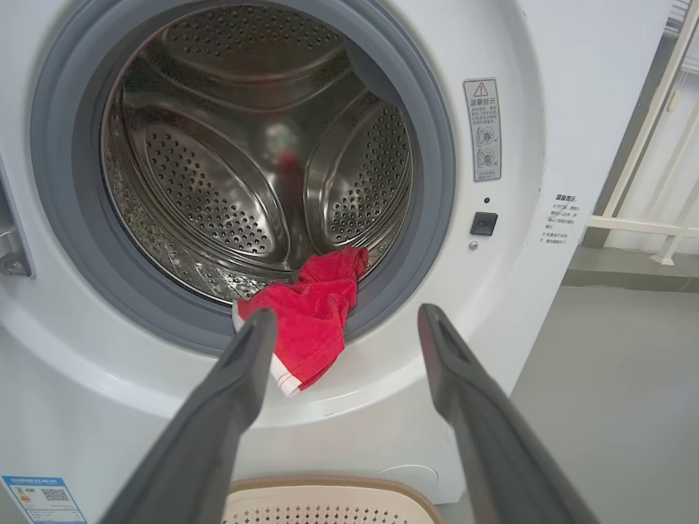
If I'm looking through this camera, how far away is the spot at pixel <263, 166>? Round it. 62 cm
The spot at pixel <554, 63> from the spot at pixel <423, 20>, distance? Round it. 10 cm
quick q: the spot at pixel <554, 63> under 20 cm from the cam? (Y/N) N
